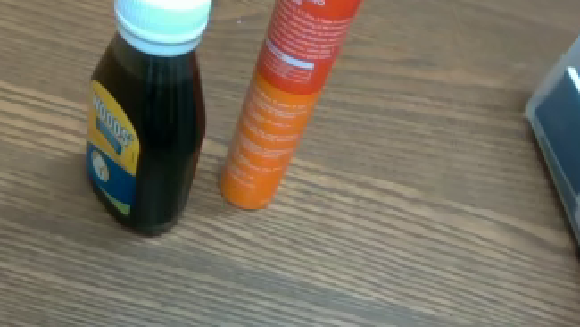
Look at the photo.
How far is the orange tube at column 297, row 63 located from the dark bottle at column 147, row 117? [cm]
6 cm
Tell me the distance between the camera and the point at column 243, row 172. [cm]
25 cm
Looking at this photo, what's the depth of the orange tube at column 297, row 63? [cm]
21 cm
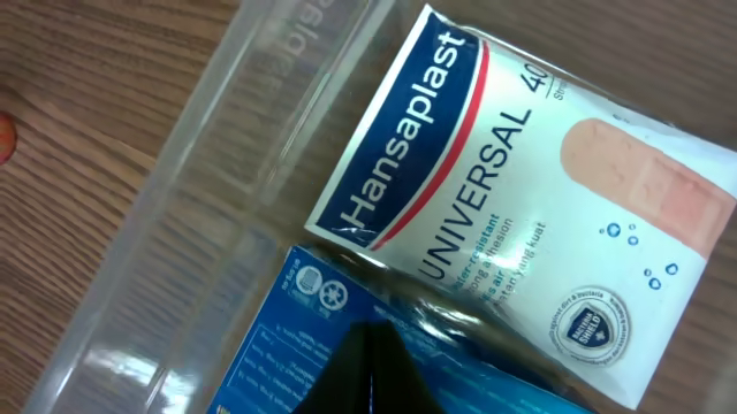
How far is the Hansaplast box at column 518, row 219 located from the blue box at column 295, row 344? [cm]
8 cm
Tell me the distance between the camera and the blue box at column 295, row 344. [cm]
12 cm
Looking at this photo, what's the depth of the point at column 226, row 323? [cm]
16 cm
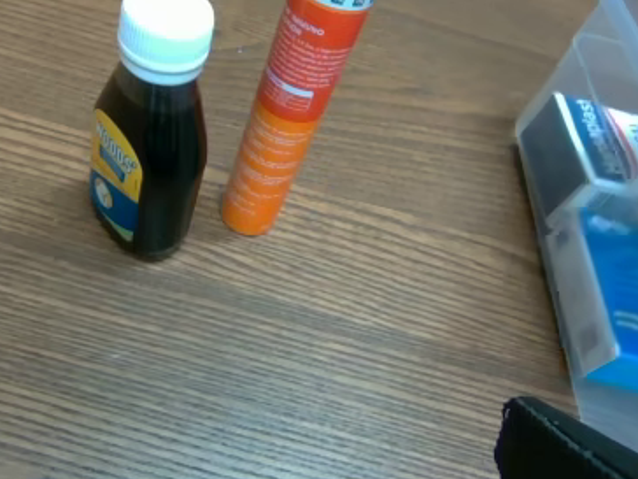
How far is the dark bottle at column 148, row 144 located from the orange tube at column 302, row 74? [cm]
6 cm
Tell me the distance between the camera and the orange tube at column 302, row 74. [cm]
20 cm
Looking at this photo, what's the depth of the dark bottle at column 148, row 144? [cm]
19 cm
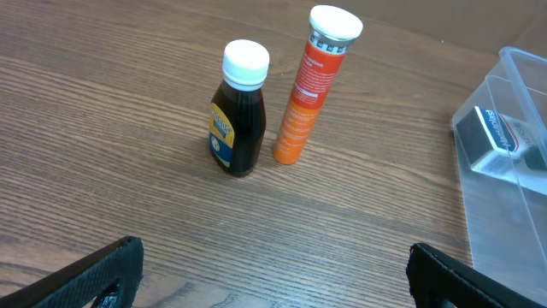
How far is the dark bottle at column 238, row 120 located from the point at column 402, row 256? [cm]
18 cm
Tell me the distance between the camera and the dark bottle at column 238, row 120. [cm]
20 cm
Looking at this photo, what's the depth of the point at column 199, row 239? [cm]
21 cm
